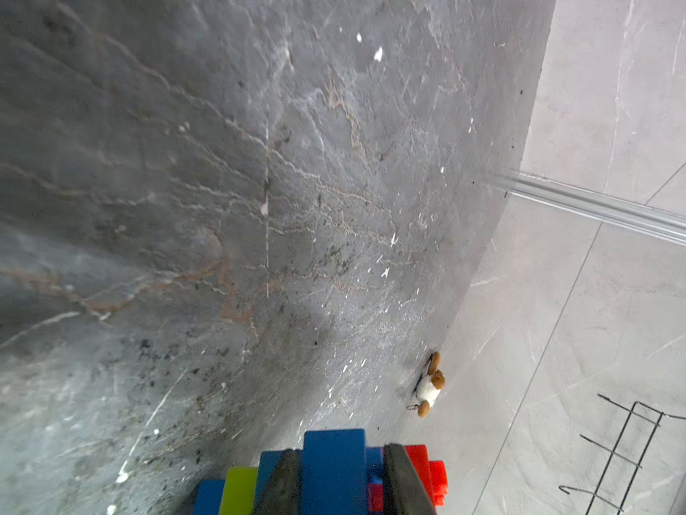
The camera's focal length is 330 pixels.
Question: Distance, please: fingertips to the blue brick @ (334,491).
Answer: 8 mm

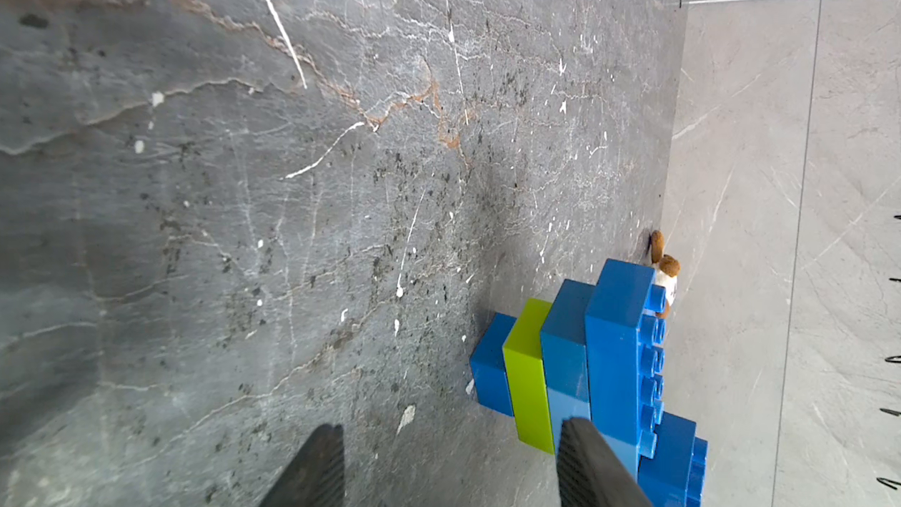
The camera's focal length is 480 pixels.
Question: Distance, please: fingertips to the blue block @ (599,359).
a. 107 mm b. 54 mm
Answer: a.

